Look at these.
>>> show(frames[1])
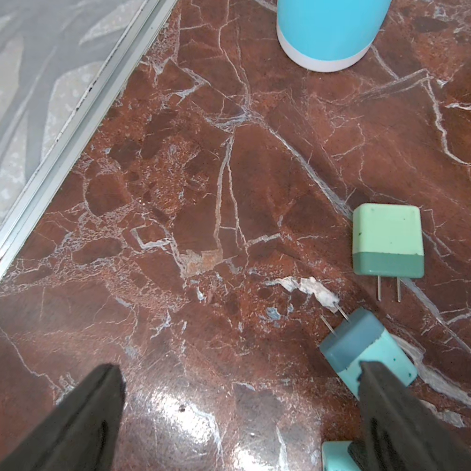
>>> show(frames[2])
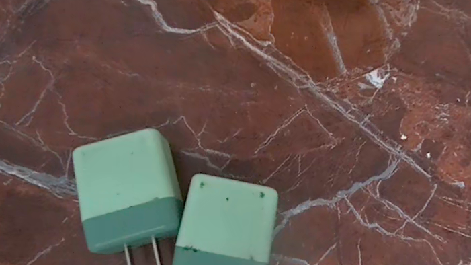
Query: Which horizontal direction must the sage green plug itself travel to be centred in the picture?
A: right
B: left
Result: A
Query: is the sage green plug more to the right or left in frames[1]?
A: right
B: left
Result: A
